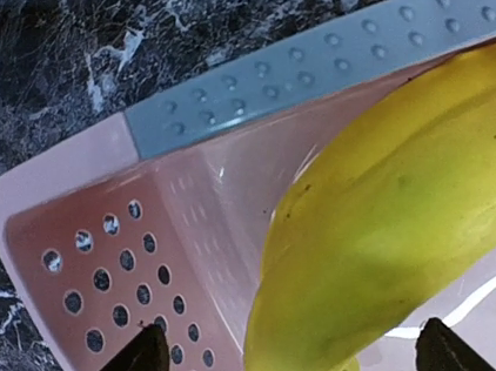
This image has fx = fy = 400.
<question>If I wanted my jaws lined up with the pink basket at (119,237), how far would I slide sideways?
1: right by 6.4cm 2: left by 6.4cm</question>
<answer>2</answer>
<question>Does the banana at (387,220) lie closer than 7cm to the tips of the claw?
1: No 2: Yes</question>
<answer>2</answer>
<question>In gripper-forward terms, how far away is the pink basket from the tips?
1: 14.6cm 2: 2.6cm 3: 8.2cm 4: 4.7cm</question>
<answer>4</answer>
